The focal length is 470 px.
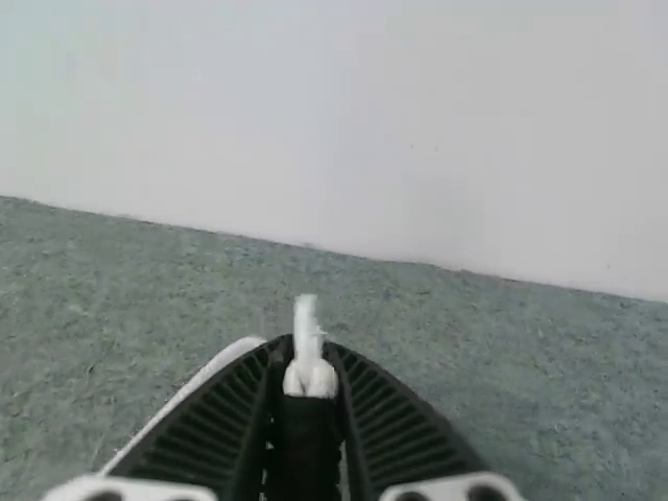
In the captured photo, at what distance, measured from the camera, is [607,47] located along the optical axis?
34.5cm

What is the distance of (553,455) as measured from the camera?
338 millimetres

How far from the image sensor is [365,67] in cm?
37.6

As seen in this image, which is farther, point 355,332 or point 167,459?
point 355,332

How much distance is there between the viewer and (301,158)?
0.437 meters

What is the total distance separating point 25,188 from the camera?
20.45 inches

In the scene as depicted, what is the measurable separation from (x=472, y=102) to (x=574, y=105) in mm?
80

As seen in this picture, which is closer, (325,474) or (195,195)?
(325,474)

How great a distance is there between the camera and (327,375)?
0.367ft

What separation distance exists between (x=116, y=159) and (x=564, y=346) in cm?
45.9

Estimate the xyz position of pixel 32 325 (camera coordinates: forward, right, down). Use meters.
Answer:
(0.386, -0.254, 0.061)

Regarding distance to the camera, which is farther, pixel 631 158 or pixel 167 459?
pixel 631 158

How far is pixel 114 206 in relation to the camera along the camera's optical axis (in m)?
0.512

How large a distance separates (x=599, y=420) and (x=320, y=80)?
1.135ft

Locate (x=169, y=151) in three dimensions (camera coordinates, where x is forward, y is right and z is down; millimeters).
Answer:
(457, -168, -96)

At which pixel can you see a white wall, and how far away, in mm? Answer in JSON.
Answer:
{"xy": [334, 105], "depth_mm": 400}

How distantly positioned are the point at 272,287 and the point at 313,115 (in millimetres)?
161

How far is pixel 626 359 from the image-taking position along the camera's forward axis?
0.411m
